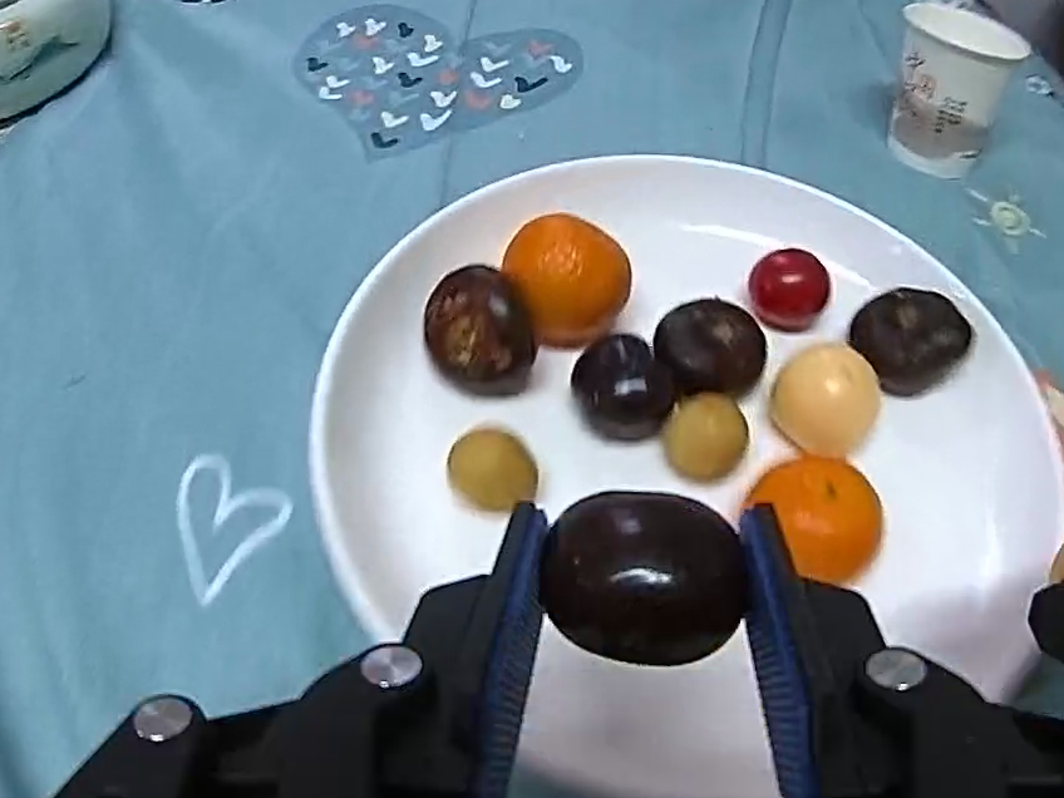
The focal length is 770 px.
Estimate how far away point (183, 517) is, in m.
0.218
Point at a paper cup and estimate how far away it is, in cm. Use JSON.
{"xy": [956, 64], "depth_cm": 35.9}
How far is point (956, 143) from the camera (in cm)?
39.1
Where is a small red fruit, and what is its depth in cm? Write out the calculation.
Pixel: (789, 285)
Opposite edges: (759, 260), (816, 317)
Size in the image = sqrt((816 - 759)**2 + (317 - 260)**2) = 81 px
Actual size ~ 3.1 cm
Depth = focal length * actual size / size in the image = 770 * 3.1 / 81 = 29.5 cm
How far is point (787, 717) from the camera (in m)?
0.080
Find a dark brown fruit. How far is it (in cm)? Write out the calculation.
Pixel: (476, 319)
Opposite edges: (465, 268), (490, 395)
Size in the image = sqrt((490 - 465)**2 + (395 - 268)**2) = 129 px
Actual size ~ 4.3 cm
Depth = focal length * actual size / size in the image = 770 * 4.3 / 129 = 25.7 cm
